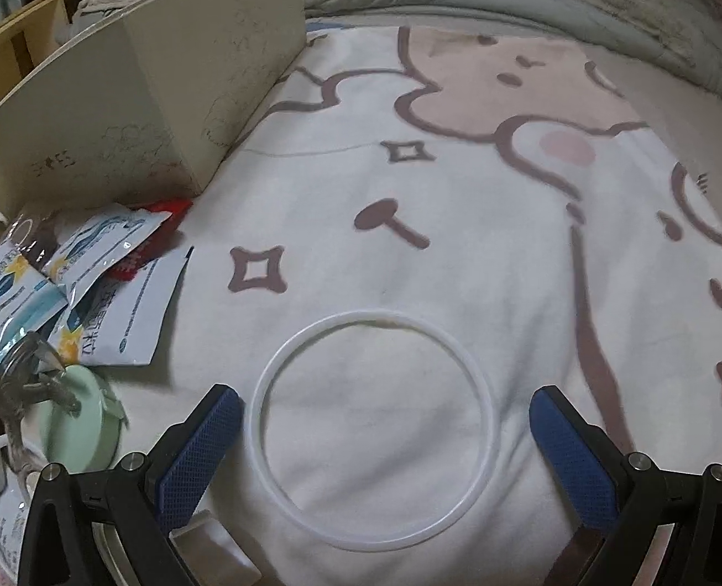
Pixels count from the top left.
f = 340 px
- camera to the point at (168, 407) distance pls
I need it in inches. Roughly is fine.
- 4 inches.
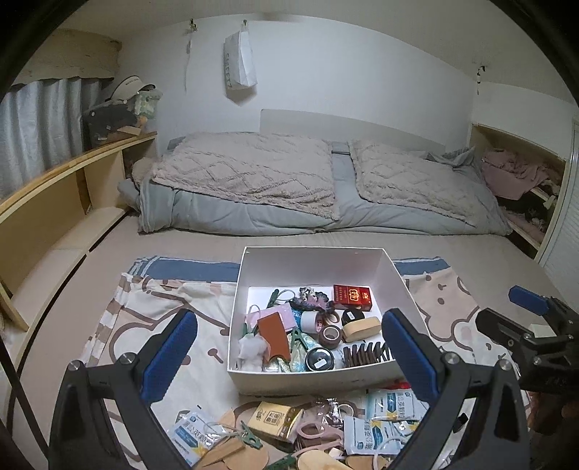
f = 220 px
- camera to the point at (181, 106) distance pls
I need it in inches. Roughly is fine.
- 34 inches.
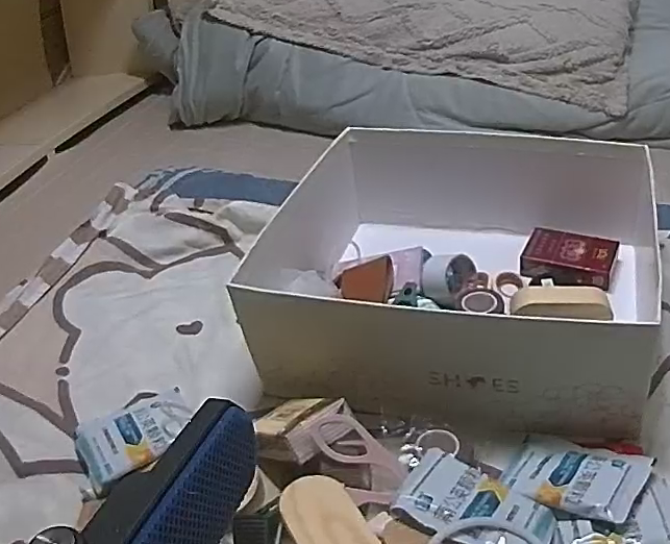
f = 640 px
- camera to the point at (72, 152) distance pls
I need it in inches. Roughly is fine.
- 39 inches.
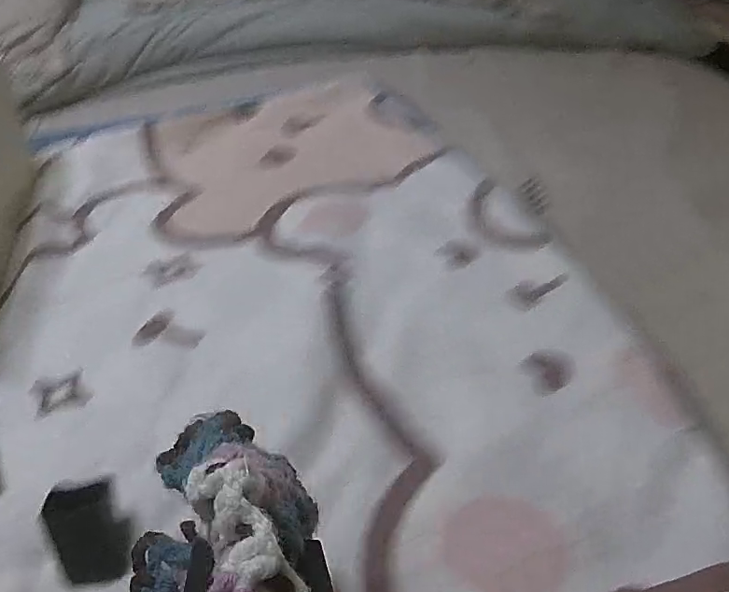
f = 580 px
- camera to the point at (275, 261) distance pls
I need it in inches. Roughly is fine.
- 13 inches.
